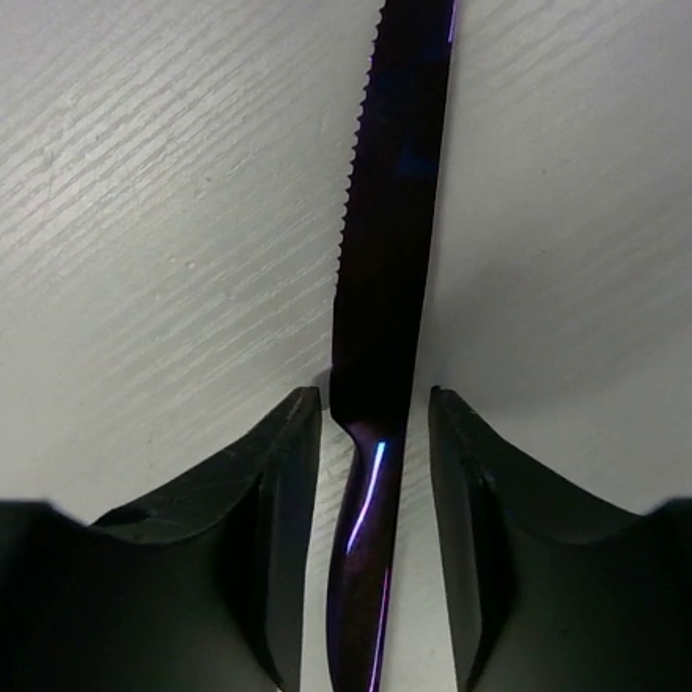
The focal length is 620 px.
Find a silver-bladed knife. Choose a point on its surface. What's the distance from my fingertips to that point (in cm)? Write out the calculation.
Where the fingertips would meet: at (372, 403), depth ≈ 14.9 cm
Silver-bladed knife: at (397, 162), depth ≈ 13.0 cm
Ahead = object depth − fingertip depth = 13.0 − 14.9 = -1.9 cm
Right of the fingertips ≈ 0.5 cm
Down from the fingertips ≈ -5.3 cm
Total distance = √(ahead² + right² + down²) = √((-1.9)² + 0.5² + (-5.3)²) = 5.7 cm
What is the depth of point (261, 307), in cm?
14.4
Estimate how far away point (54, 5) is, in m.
0.127
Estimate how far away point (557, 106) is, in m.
0.125
